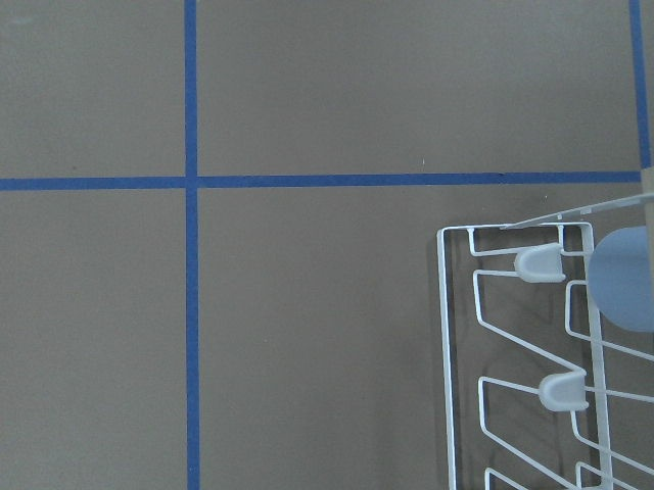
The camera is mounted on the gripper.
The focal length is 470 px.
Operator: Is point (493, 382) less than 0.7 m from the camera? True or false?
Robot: true
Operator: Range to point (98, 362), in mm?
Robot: About 389 mm from the camera.
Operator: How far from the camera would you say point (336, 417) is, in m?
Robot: I'd say 0.394 m.
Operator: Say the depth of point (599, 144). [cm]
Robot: 42.3 cm, roughly.
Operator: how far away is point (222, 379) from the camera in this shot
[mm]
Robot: Approximately 392 mm.
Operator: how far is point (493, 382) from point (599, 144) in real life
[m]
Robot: I get 0.231 m.
